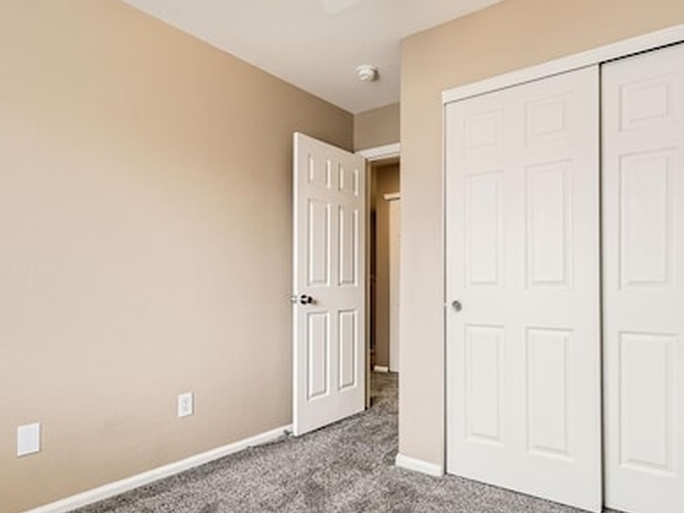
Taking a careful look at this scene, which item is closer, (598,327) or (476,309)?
(598,327)

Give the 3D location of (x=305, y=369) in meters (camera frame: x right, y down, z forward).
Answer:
(-0.23, 0.76, 2.92)

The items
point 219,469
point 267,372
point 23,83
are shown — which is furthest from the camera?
point 267,372

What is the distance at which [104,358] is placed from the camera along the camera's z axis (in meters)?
2.21

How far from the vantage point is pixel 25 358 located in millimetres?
1957

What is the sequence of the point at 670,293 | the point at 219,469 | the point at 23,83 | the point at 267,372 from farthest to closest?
the point at 267,372
the point at 219,469
the point at 23,83
the point at 670,293

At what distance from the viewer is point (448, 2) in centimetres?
222

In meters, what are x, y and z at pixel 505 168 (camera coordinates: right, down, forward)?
(0.82, -0.43, 2.16)

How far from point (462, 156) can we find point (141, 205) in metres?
1.69

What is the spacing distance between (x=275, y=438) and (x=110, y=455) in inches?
39.3

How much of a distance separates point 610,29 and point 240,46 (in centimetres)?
197

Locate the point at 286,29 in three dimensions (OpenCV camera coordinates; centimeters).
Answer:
(-29, -123, 253)

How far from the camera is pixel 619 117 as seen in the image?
1.87 metres

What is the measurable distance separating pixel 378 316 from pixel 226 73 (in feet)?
10.2

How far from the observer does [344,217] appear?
10.9 feet

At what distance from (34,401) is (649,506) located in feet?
8.71

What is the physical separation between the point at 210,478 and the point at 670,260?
2.40 metres

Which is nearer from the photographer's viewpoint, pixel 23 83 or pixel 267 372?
pixel 23 83

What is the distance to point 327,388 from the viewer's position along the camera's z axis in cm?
308

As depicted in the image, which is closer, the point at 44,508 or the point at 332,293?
the point at 44,508

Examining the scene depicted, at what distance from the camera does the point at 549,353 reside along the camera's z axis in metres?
1.98

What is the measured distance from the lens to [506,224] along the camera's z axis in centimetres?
214

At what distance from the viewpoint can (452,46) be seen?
93.3 inches
